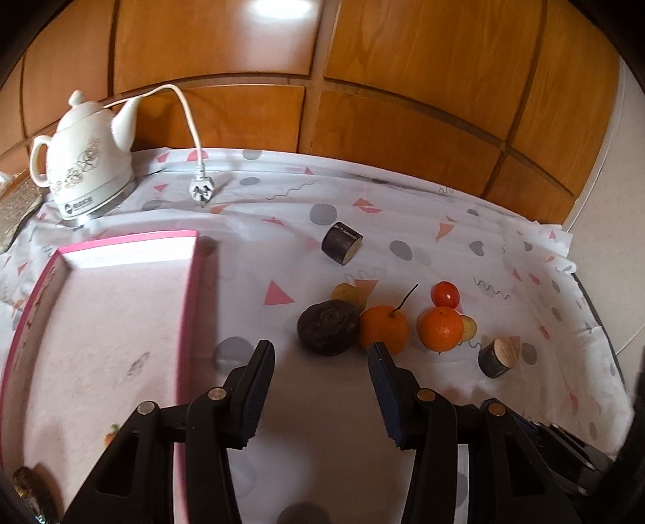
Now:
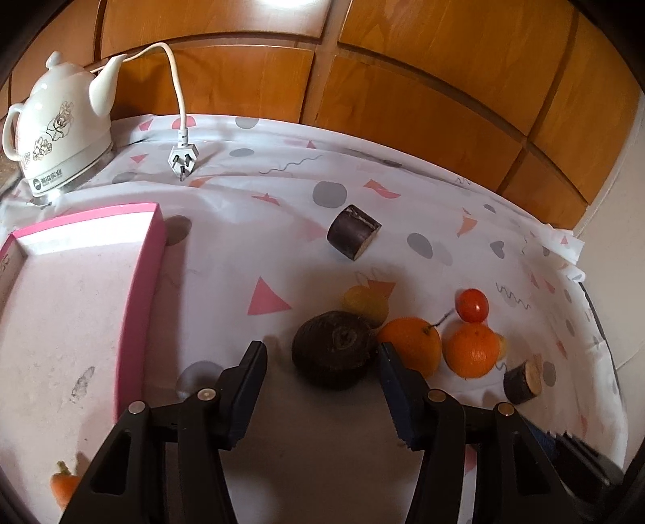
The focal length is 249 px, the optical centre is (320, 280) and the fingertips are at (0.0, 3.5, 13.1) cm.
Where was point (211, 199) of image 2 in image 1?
[229, 223]
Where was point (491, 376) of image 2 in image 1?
[462, 351]
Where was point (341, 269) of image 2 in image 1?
[333, 271]
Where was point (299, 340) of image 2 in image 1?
[300, 320]
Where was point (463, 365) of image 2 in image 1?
[431, 340]
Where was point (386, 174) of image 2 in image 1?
[374, 192]
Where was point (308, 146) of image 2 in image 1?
[306, 172]
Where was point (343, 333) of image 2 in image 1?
[330, 313]
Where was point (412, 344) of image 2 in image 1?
[383, 327]
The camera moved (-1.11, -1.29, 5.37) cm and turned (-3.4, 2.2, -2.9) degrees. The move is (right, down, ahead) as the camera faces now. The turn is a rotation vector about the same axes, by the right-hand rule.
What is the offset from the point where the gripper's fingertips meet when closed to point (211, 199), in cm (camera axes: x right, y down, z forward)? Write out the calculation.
Match in image 1: (229, 223)
Lens distortion: too large to triangulate
Depth ≈ 17.4 cm
Right of the camera ≈ -8.6 cm
Down from the camera ≈ -6.4 cm
Offset = (right, down, depth) - fingertips = (-8.6, -6.4, 17.4) - (0.0, 3.5, 13.1) = (-8.6, -9.9, 4.3) cm
Would the fingertips close on that exact spot? no
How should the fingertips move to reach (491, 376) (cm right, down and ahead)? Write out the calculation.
Match in image 1: (462, 351)
Lens distortion: too large to triangulate
Depth ≈ 14.9 cm
Right of the camera ≈ 13.4 cm
Down from the camera ≈ 7.5 cm
Offset = (right, down, depth) - fingertips = (13.4, 7.5, 14.9) - (0.0, 3.5, 13.1) = (13.4, 4.0, 1.8) cm
Would the fingertips close on that exact spot? no
